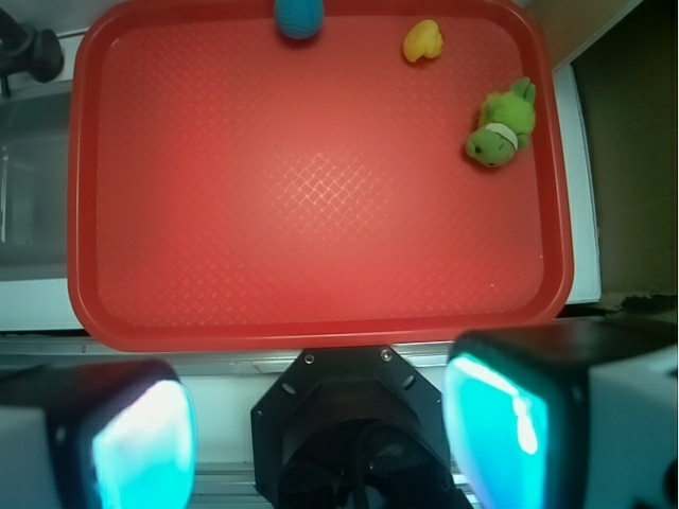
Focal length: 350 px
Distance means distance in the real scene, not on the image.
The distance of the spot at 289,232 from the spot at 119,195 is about 5.8in.
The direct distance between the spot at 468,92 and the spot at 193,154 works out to 9.6in.
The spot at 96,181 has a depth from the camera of 11.3in.
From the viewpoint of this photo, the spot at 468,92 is 11.7in away.
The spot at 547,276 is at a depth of 11.3in.
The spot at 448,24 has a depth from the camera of 11.9in.
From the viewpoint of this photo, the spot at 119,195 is 11.3in away.
